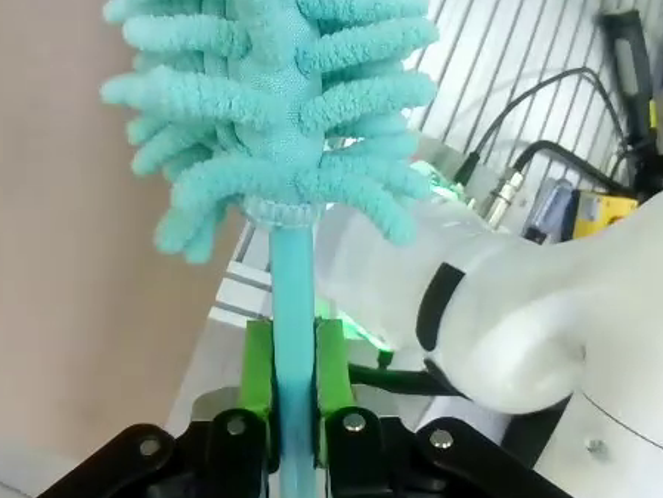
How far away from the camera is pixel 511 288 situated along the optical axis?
30.4 cm

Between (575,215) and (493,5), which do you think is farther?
(575,215)

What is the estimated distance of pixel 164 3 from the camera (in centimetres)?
10.4

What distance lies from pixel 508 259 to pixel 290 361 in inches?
9.01

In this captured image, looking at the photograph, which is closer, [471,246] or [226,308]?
[471,246]

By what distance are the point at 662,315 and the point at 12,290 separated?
0.35m

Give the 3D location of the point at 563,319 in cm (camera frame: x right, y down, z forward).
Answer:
(12.7, 4.0, 27.4)

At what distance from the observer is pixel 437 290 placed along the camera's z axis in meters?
0.34

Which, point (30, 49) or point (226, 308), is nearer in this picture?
point (30, 49)

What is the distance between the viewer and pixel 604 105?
1.982 ft

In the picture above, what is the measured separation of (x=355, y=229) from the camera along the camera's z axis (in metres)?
0.46

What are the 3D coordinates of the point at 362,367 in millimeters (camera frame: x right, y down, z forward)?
(29, 106, 475)

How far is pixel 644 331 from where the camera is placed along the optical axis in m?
0.22

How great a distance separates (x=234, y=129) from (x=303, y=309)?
0.05m

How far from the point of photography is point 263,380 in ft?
0.41

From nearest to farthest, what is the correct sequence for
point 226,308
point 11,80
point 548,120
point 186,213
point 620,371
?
1. point 186,213
2. point 620,371
3. point 11,80
4. point 226,308
5. point 548,120

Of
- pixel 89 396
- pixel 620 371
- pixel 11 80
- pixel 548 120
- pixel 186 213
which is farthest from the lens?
pixel 548 120

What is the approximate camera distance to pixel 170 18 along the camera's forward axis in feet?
0.34

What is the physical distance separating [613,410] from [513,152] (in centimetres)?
38.4

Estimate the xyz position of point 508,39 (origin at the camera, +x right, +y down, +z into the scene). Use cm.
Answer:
(19.5, -22.3, 53.0)

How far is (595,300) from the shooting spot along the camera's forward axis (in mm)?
255

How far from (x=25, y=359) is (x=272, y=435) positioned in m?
0.25

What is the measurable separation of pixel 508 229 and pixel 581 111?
0.18m
